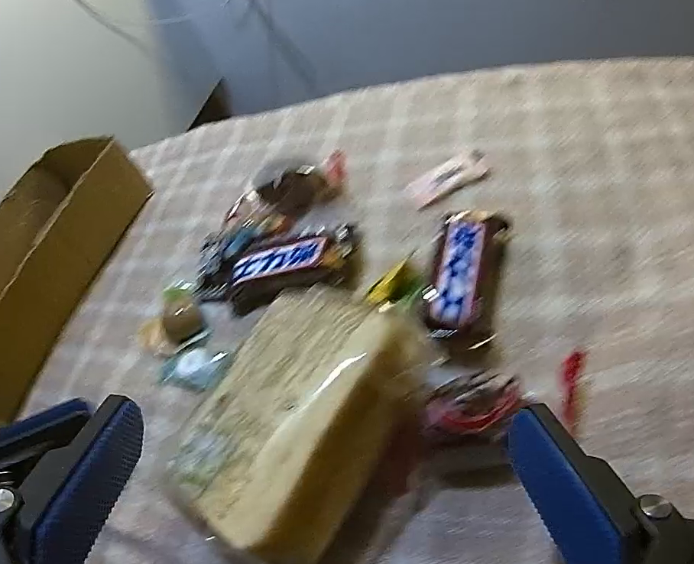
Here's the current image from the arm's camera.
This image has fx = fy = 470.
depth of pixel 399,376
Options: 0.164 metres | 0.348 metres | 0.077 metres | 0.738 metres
0.164 metres
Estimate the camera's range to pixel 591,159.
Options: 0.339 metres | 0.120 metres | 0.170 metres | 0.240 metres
0.240 metres
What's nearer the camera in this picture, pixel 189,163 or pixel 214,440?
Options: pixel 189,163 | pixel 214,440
pixel 214,440
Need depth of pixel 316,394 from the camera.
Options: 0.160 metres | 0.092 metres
0.160 metres
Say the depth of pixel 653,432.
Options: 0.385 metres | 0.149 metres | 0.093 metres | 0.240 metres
0.149 metres
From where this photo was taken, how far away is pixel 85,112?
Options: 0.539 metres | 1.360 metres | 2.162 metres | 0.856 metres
0.539 metres
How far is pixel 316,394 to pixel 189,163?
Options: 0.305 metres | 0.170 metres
0.305 metres
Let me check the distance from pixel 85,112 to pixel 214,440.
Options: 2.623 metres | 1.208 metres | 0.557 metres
0.557 metres
